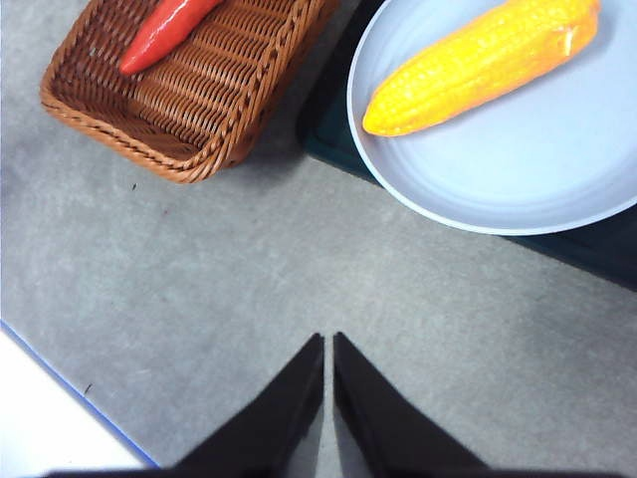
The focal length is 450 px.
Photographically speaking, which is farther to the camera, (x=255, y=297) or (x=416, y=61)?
(x=255, y=297)

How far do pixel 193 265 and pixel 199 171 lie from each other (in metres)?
0.09

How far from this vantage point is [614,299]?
9.14 inches

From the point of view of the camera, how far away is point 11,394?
35.2 centimetres

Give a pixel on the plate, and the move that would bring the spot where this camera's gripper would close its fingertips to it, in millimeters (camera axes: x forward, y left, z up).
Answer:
(498, 168), offset (140, -100, 70)

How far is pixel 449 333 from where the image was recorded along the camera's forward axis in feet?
0.83

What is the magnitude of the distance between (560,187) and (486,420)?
0.13m

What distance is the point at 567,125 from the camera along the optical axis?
256 mm

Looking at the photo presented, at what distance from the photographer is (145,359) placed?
1.040 feet

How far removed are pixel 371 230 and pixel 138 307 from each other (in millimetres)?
182

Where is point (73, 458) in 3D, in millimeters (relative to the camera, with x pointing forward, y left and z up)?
(317, 179, -156)

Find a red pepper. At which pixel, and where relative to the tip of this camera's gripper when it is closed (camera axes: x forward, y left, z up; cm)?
(164, 33), offset (22.4, 12.6, 18.7)

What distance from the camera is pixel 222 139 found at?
0.27 m

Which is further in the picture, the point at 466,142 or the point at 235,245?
the point at 235,245

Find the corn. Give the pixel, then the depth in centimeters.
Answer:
(482,63), 24.2 centimeters

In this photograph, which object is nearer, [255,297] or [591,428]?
[591,428]

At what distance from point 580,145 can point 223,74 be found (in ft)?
0.82

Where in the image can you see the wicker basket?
(214, 124)

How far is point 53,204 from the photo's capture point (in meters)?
0.39

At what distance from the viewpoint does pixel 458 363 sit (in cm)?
24.8

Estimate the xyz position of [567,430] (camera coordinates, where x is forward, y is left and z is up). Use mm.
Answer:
(223, -120, -96)
